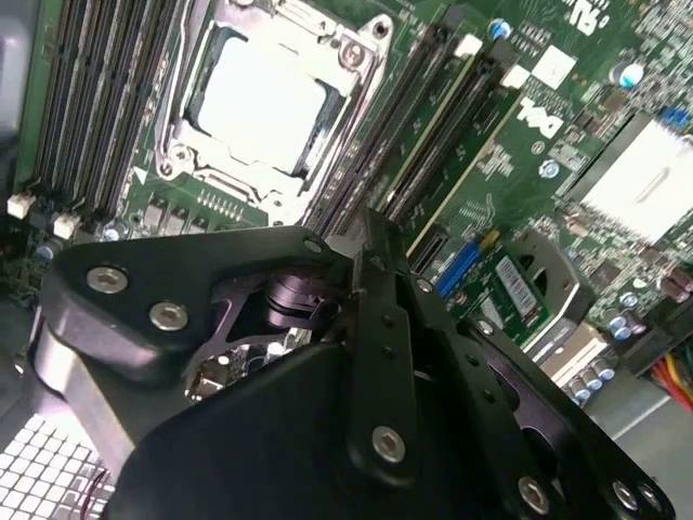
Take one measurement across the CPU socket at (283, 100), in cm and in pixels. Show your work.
True size ≈ 7.0 cm
Edge pixels: (189, 62), (354, 129)
Apparent size = √((354 − 189)² + (129 − 62)²) = 178 px
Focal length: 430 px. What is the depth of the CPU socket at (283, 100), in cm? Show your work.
Depth = focal length × true size / apparent size = 430 × 7.0 / 178 = 16.9 cm
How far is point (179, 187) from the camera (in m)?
0.20
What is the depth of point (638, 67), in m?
0.16
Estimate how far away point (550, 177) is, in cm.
18.7
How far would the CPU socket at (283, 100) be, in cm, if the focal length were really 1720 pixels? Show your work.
Depth = focal length × true size / apparent size = 1720 × 7.0 / 178 = 67.6 cm
